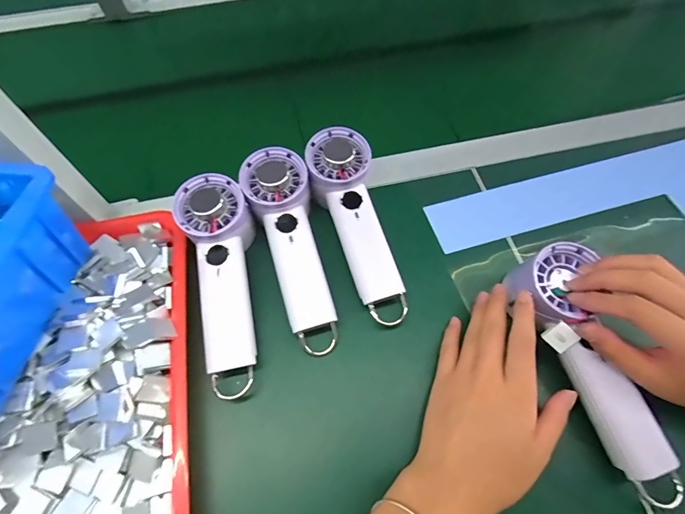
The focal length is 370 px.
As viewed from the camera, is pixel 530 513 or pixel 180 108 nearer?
pixel 530 513

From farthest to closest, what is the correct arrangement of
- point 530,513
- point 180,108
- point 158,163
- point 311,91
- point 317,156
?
point 158,163
point 180,108
point 311,91
point 317,156
point 530,513

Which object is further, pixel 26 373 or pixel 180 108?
pixel 180 108

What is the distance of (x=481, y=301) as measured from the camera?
0.32 meters

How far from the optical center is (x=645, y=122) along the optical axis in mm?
493

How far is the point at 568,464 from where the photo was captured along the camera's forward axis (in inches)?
10.82

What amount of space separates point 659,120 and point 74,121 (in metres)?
0.91

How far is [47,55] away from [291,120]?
42.4cm

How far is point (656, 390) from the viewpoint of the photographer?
271mm

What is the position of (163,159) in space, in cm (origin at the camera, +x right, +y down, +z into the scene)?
(-35.7, -19.6, 73.8)

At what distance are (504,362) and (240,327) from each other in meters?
0.21

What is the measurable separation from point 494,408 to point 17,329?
34.6cm

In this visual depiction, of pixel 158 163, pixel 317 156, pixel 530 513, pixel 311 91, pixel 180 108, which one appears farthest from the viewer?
pixel 158 163

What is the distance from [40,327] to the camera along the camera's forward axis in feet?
0.95

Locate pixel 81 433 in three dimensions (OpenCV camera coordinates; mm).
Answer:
(-197, 133, 279)

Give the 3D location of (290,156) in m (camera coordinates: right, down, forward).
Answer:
(-0.051, -0.098, 0.358)

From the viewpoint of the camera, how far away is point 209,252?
32.9 cm

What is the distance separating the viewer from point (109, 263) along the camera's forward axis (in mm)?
344

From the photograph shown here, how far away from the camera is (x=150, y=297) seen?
0.31m

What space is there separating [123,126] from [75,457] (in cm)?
59.9

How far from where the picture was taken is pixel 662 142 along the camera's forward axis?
443 mm

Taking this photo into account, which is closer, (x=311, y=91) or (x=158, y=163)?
(x=311, y=91)

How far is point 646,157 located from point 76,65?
876 millimetres
